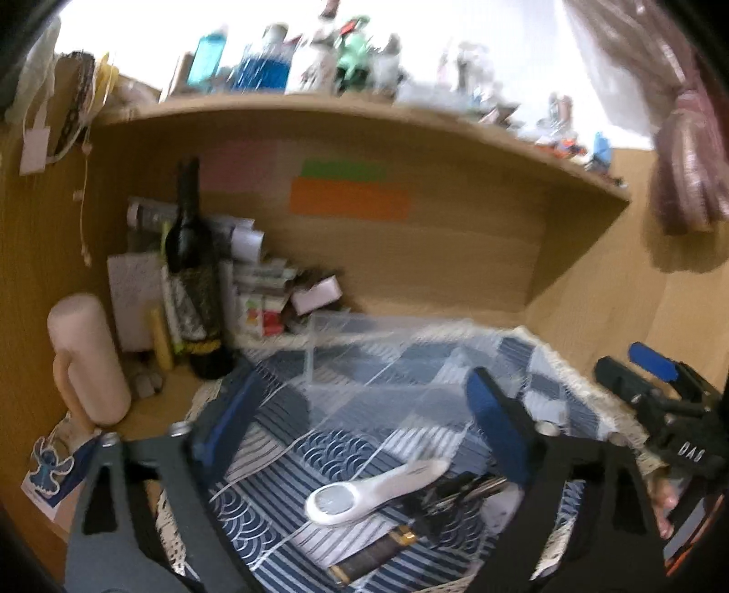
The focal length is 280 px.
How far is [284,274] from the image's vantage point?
383 mm

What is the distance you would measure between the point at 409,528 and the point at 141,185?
23.58 inches

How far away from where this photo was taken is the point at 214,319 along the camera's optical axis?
31.3cm

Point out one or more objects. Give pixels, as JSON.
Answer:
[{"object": "dark pen-like stick", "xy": [374, 554]}]

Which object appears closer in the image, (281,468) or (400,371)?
(281,468)

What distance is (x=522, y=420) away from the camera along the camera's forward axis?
0.071 metres

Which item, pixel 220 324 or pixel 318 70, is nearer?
pixel 318 70

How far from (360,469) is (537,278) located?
0.523 metres

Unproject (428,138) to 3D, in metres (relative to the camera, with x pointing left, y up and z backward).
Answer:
(-0.076, 0.183, -0.287)

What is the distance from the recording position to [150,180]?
358 mm

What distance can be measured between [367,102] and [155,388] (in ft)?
1.390

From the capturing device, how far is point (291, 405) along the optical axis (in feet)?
1.023

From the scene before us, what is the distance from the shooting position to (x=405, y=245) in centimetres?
49.2

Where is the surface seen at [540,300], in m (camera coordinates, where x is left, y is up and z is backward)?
(-0.380, -0.013, -0.518)

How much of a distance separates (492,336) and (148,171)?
0.711 metres

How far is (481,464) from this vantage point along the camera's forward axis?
254mm

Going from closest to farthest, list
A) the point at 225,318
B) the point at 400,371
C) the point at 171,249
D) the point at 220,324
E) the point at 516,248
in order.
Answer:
the point at 171,249 → the point at 220,324 → the point at 225,318 → the point at 400,371 → the point at 516,248

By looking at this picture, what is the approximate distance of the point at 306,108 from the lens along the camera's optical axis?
0.693 feet
